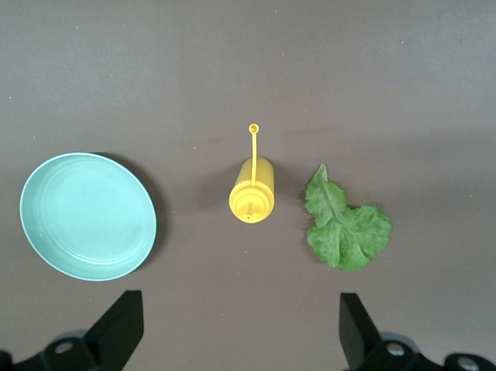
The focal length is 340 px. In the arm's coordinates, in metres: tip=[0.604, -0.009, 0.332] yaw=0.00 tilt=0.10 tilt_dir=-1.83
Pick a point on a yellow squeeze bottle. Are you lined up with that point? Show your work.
Yellow squeeze bottle: pixel (251, 198)
Spot straight below the gripper: (257, 200)
Offset right in the image ≈ -0.007 m
Offset up in the image ≈ 0.002 m
Image right, in the arm's axes = (cos(yaw), sin(yaw)) = (cos(0.00), sin(0.00)) = (1.000, 0.000)
Image up, in the arm's axes = (-sin(yaw), cos(yaw)) = (0.000, 1.000)
Move = offset right * image right + offset up * image up = -0.007 * (1.000, 0.000) + 0.002 * (0.000, 1.000) = (-0.007, 0.002) m
New position = tip + move = (0.604, -0.009) + (-0.007, 0.002) = (0.597, -0.007) m
Length of the move = sqrt((-0.007)^2 + 0.002^2) = 0.007 m
Lined up (within 0.02 m)? 0.007 < 0.02, so yes
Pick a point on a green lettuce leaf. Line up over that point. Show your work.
Green lettuce leaf: pixel (347, 237)
Spot straight below the gripper: (257, 200)
Offset right in the image ≈ 0.126 m
Offset up in the image ≈ -0.099 m
Image right, in the arm's axes = (cos(yaw), sin(yaw)) = (cos(0.00), sin(0.00)) = (1.000, 0.000)
Image up, in the arm's axes = (-sin(yaw), cos(yaw)) = (0.000, 1.000)
Move = offset right * image right + offset up * image up = 0.126 * (1.000, 0.000) + (-0.099) * (0.000, 1.000) = (0.126, -0.099) m
New position = tip + move = (0.604, -0.009) + (0.126, -0.099) = (0.730, -0.108) m
Length of the move = sqrt(0.126^2 + (-0.099)^2) = 0.160 m
Already lined up (within 0.02 m)? 0.160 >= 0.02, so no
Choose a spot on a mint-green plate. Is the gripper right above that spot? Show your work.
Mint-green plate: pixel (89, 215)
Spot straight below the gripper: (257, 200)
Offset right in the image ≈ -0.261 m
Offset up in the image ≈ -0.063 m
Image right, in the arm's axes = (cos(yaw), sin(yaw)) = (cos(0.00), sin(0.00)) = (1.000, 0.000)
Image up, in the arm's axes = (-sin(yaw), cos(yaw)) = (0.000, 1.000)
Move = offset right * image right + offset up * image up = -0.261 * (1.000, 0.000) + (-0.063) * (0.000, 1.000) = (-0.261, -0.063) m
New position = tip + move = (0.604, -0.009) + (-0.261, -0.063) = (0.343, -0.072) m
Length of the move = sqrt((-0.261)^2 + (-0.063)^2) = 0.268 m
Lined up (within 0.02 m)? 0.268 >= 0.02, so no
